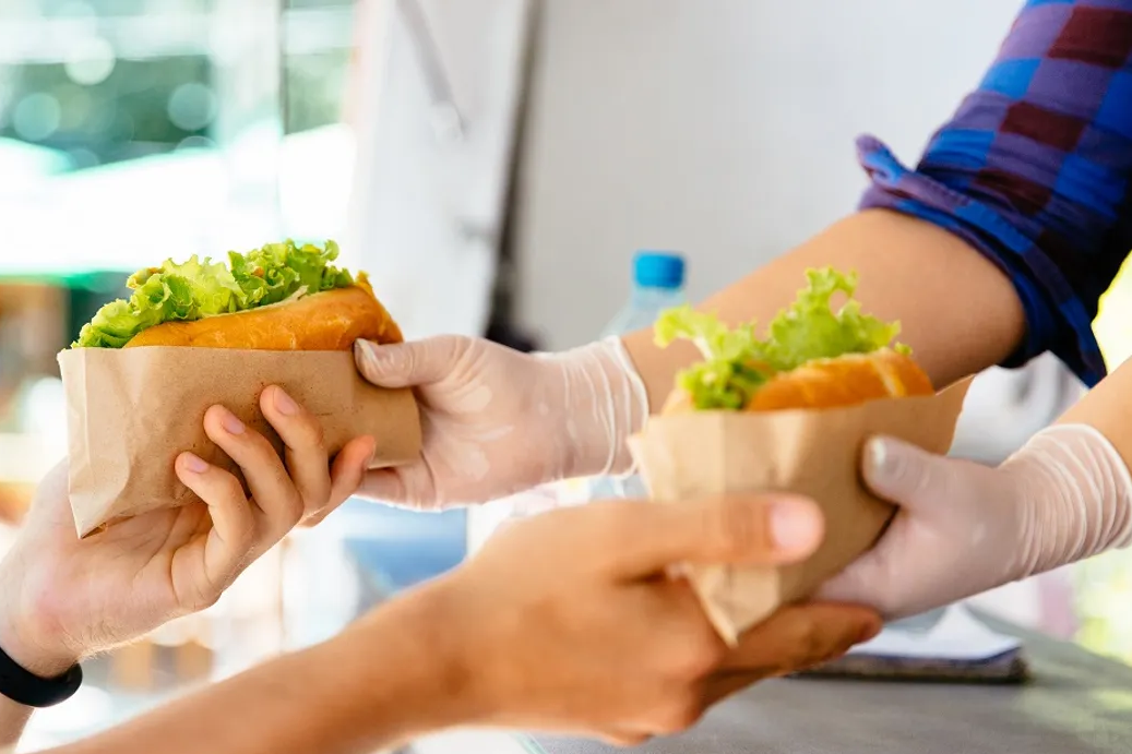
how big is the golden brown bun at (285, 323) lengthwise
Measure in mm. Format: JSON
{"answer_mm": 121}

depth of the clear plastic glove at (987, 518)
Measure in mm. Format: JSON
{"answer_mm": 744}

How far is the golden brown bun at (285, 323) located from the black wristwatch at (1, 660), in mm? Format: JSON
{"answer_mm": 199}

What is the longest dimension of the brown paper wrapper at (178, 399), in mm? Format: JSON
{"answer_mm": 150}

